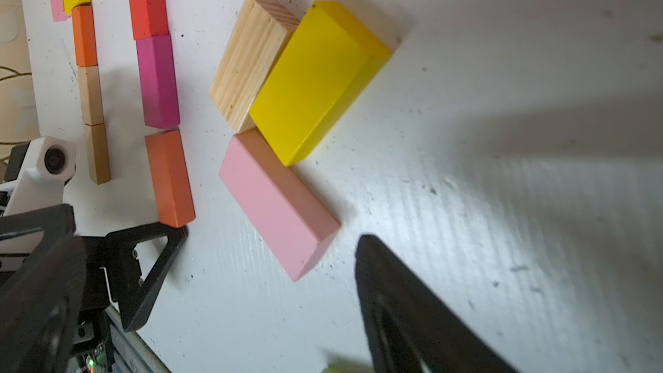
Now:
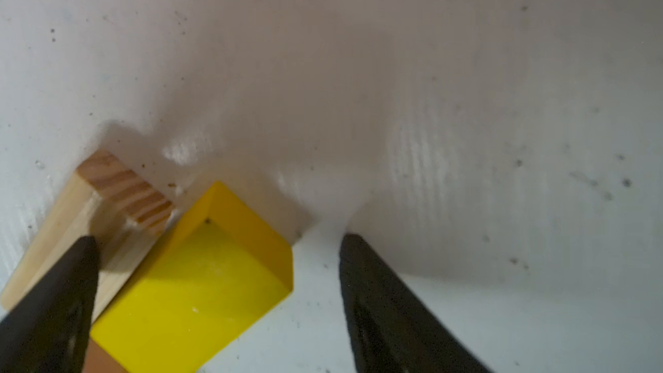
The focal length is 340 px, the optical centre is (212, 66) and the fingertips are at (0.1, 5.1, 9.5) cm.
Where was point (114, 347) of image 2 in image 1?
[260, 122]
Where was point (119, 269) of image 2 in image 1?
[265, 60]
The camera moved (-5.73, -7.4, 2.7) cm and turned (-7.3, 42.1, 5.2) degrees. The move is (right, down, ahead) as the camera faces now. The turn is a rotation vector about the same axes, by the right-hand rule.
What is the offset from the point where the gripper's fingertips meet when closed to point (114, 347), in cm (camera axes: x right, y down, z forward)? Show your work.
Same point in image 1: (260, 122)
Lens distortion: small
Without the rotation = (260, 122) rotated by (7.3, -42.1, -5.2) degrees = (-12, 90)
Shift in y = 90 - 347 = -257 px
Pixels from centre = 90 - 66 = 24 px
Depth = (focal length · move down - pixels from centre · move ahead) / shift = (340 · (-7.4) - 24 · 2.7) / (-257) = (-2516 - 64.8) / (-257) = -2580.8 / (-257) = 10.0 cm
Right of the camera ≈ -2.9 cm
Down from the camera ≈ 7.8 cm
From the fingertips = (right, down, depth) - fingertips = (-2.9, 7.8, 10.0) - (0.1, 5.1, 9.5) = (-3.0, 2.7, 0.5) cm
Would the fingertips close on that exact spot? no
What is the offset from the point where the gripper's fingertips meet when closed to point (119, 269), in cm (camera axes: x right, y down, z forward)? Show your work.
Same point in image 1: (265, 60)
Lens distortion: small
Without the rotation = (265, 60) rotated by (7.3, -42.1, -5.2) degrees = (-15, 17)
Shift in y = 17 - 269 = -252 px
Pixels from centre = 17 - 66 = -49 px
Depth = (focal length · move down - pixels from centre · move ahead) / shift = (340 · (-7.4) - (-49) · 2.7) / (-252) = (-2516 - (-132.3)) / (-252) = -2383.7 / (-252) = 9.5 cm
Right of the camera ≈ -2.6 cm
Down from the camera ≈ 5.3 cm
From the fingertips = (right, down, depth) - fingertips = (-2.6, 5.3, 9.5) - (0.1, 5.1, 9.5) = (-2.7, 0.2, 0.0) cm
Would the fingertips close on that exact spot? maybe
